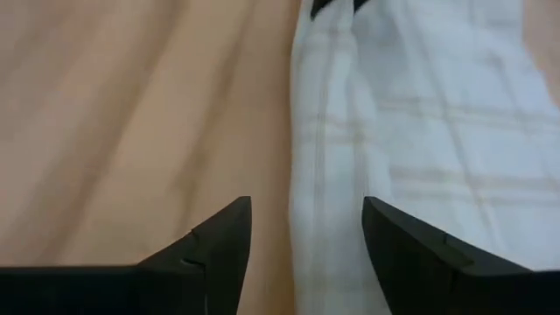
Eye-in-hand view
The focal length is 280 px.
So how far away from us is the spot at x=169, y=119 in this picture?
6.8in
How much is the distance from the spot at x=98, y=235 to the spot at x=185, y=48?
5.3in
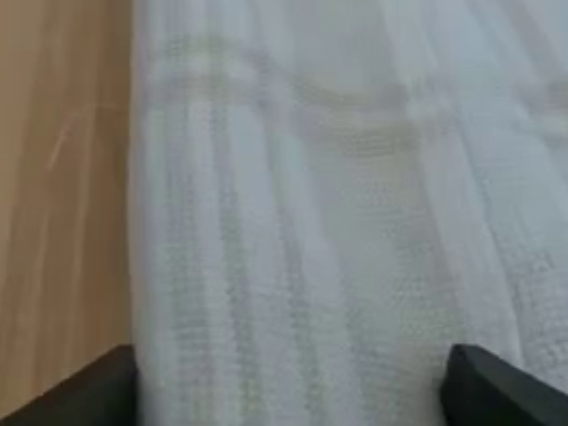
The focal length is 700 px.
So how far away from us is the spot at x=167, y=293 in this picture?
4.3in
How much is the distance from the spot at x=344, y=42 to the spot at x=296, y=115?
1.1in
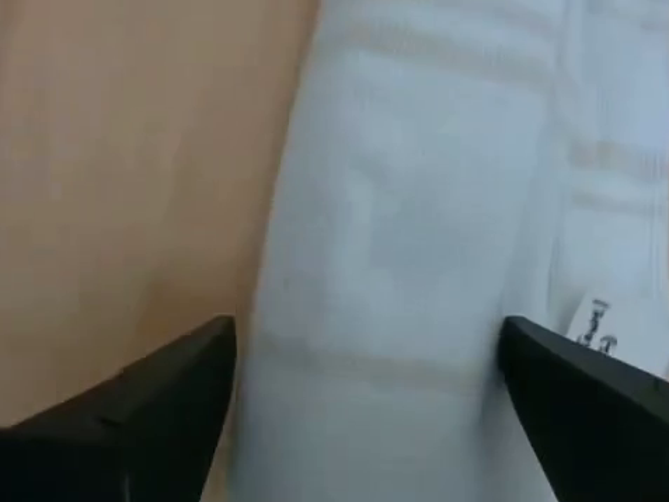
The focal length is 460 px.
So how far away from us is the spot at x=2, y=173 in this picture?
4.4in
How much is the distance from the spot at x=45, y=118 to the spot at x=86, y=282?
1.7in
